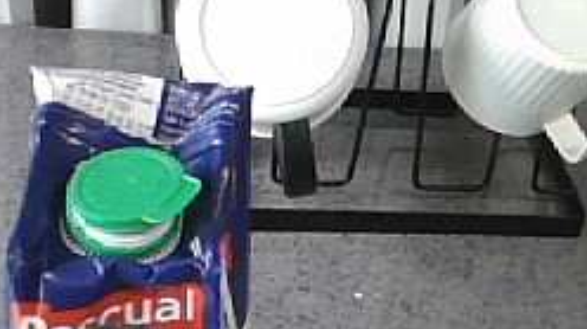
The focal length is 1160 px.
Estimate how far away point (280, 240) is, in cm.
60.7
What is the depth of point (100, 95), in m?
0.340
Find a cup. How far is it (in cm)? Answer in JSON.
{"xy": [543, 41], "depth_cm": 55.4}
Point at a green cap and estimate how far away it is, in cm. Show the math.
Location: (126, 195)
Opposite edges: (67, 201), (190, 201)
Size in the image = 190 - 67 = 123 px
Real size ≈ 3.2 cm
Depth = focal length · real size / size in the image = 1160 · 3.2 / 123 = 30.2 cm
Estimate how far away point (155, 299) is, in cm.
31.5
